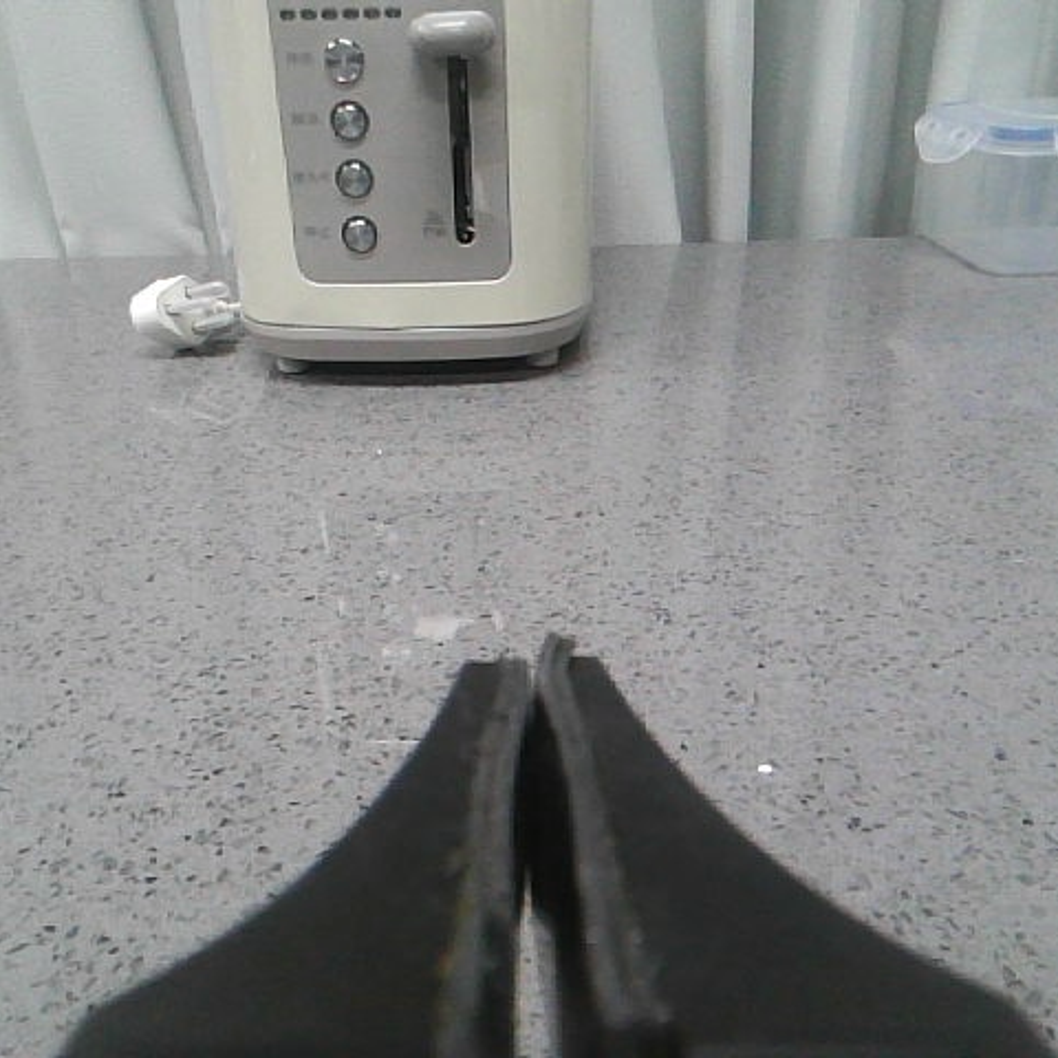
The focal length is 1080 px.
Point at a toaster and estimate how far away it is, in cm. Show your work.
Position in the image: (406, 137)
Edge pixels: (230, 186), (587, 186)
Size in the image = 587 - 230 = 357 px
Physical size ≈ 13.9 cm
Distance from the camera = focal length * physical size / size in the image = 1080 * 13.9 / 357 = 42.1 cm
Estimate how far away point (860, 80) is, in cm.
64.7
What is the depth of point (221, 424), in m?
0.414
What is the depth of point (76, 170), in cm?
65.3
